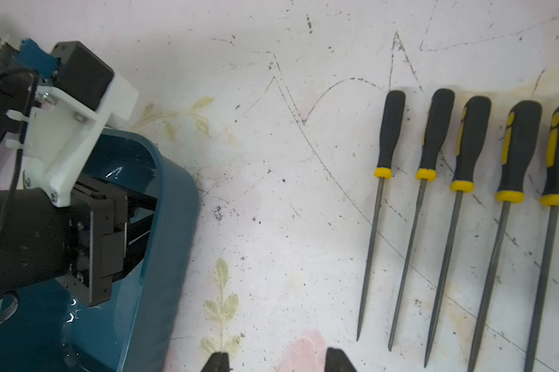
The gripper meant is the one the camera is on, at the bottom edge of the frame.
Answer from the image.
### Distance of the box @ (157, 265) from the lens? [inches] Just the number.
8.5

### To center the gripper on the box @ (157, 265), go left or right?
left

